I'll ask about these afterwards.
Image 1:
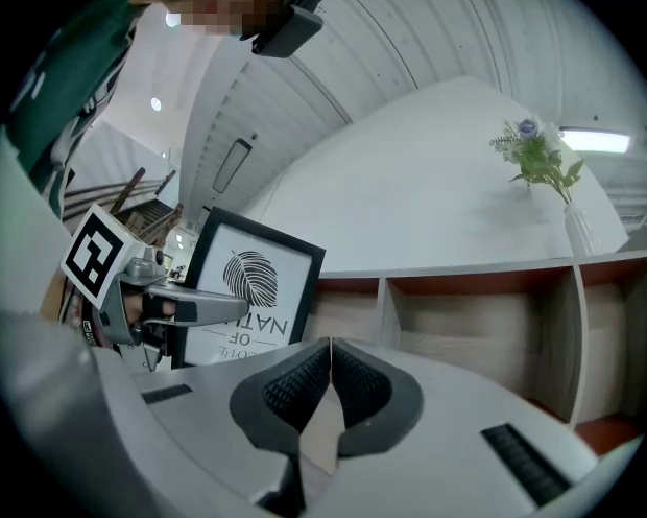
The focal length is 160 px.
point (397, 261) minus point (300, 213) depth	-528mm
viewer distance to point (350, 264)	509mm
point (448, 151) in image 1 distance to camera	412mm
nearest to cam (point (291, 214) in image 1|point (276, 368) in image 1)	point (276, 368) in image 1
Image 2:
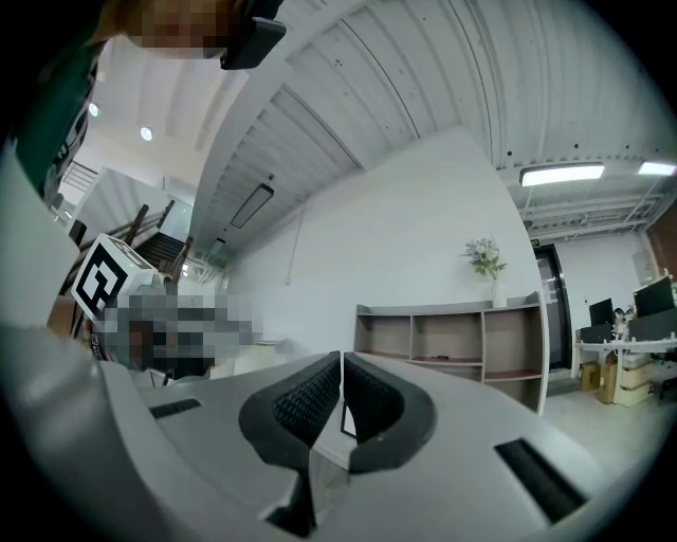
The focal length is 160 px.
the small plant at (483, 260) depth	536mm
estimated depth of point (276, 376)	64mm
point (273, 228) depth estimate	2583mm
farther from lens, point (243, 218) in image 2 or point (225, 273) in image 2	point (225, 273) in image 2
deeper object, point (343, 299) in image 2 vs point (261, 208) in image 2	point (261, 208) in image 2
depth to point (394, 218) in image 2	1111mm
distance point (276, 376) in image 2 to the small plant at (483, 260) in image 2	790mm
